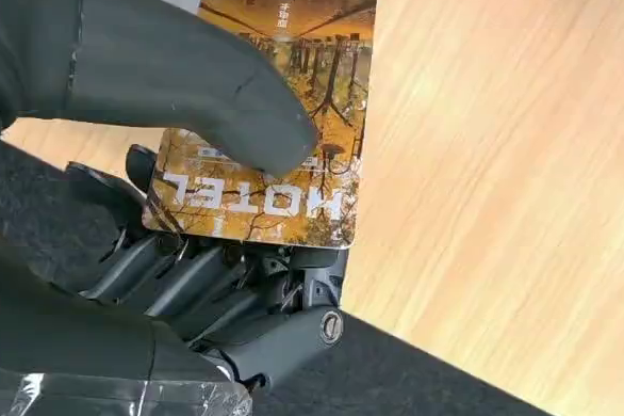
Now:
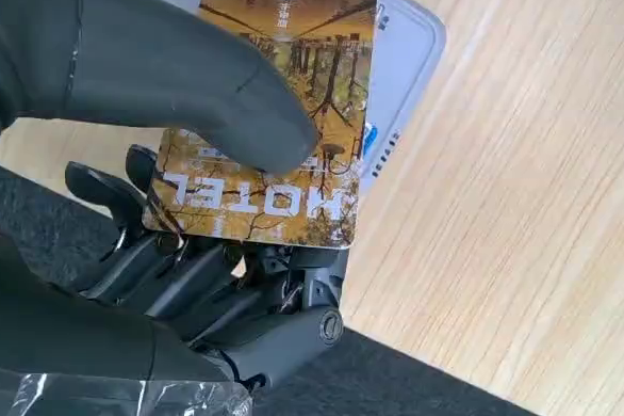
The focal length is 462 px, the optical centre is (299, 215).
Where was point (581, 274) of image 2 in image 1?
[466, 238]
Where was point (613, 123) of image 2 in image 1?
[489, 117]
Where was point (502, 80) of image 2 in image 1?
[401, 79]
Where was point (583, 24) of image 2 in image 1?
[463, 37]
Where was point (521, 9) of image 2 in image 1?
[415, 23]
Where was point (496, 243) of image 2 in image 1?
[397, 211]
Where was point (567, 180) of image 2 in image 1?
[453, 161]
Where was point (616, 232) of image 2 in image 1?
[492, 204]
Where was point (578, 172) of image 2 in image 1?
[462, 155]
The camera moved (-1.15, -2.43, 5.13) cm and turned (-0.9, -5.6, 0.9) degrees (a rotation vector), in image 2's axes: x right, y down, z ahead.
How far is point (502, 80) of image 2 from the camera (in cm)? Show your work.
Match in image 1: (401, 79)
Lens distortion: small
Corrected for the turn = (401, 79) rotated by (0.9, 5.6, -0.9) degrees = (448, 65)
Shift in x = 448 - 502 = -54 px
Pixels from centre = 448 - 299 = 149 px
Depth = (focal length * move right - pixels from centre * move ahead) / shift = (462 * (-1.15) - 149 * 5.13) / (-54) = (-531.3 - 764.37) / (-54) = -1295.67 / (-54) = 24.0 cm
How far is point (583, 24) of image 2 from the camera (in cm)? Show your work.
Match in image 1: (463, 37)
Lens distortion: small
Corrected for the turn = (463, 37) rotated by (0.9, 5.6, -0.9) degrees = (514, 18)
Shift in x = 514 - 583 = -69 px
Pixels from centre = 514 - 299 = 215 px
Depth = (focal length * move right - pixels from centre * move ahead) / shift = (462 * (-1.15) - 215 * 5.13) / (-69) = (-531.3 - 1102.95) / (-69) = -1634.25 / (-69) = 23.7 cm
